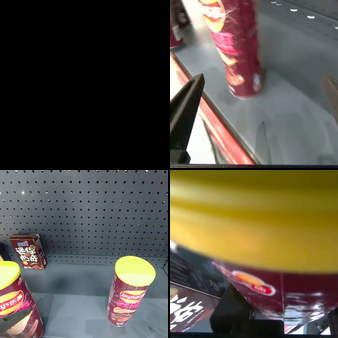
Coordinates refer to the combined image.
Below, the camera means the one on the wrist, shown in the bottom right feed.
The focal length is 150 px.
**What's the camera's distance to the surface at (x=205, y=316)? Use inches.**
About 8.2 inches.

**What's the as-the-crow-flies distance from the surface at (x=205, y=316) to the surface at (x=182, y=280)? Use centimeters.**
About 9.9 centimeters.

